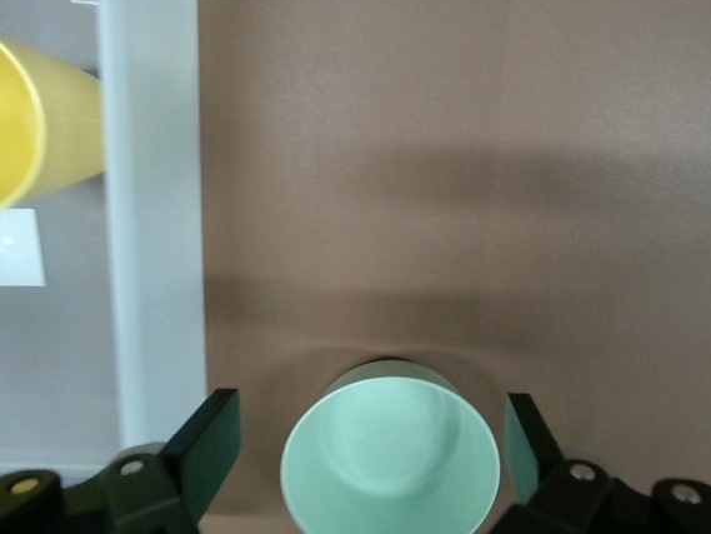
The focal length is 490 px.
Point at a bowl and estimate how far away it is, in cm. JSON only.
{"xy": [391, 454], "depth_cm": 31.1}
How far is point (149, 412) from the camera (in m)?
0.21
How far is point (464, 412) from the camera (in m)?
0.29
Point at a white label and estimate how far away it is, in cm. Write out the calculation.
Pixel: (21, 250)
Edge pixels: (23, 209), (23, 287)
Size in pixels = 287 - 209 = 78 px
Physical size ≈ 4.6 cm
Distance = focal length × physical size / size in pixels = 490 × 4.6 / 78 = 28.9 cm
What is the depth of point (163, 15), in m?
0.20
